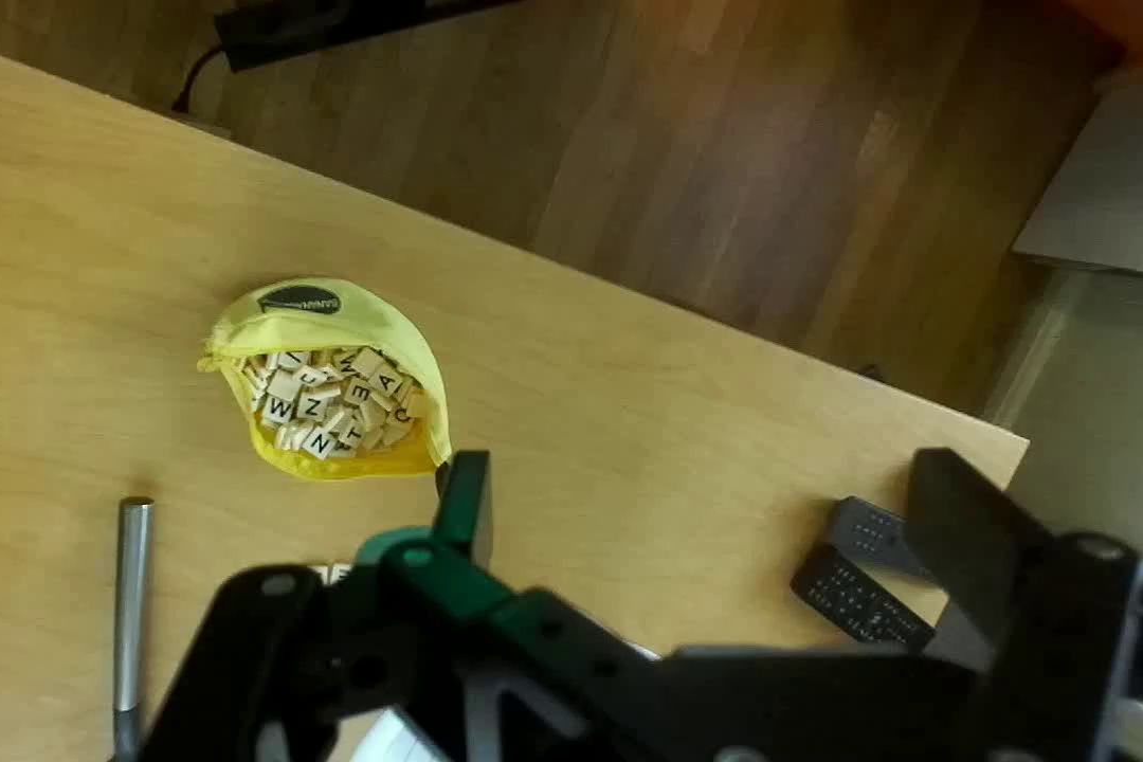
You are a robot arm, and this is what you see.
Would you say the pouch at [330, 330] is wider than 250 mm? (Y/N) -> N
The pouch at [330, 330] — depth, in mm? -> 506 mm
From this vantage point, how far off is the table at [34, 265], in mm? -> 501 mm
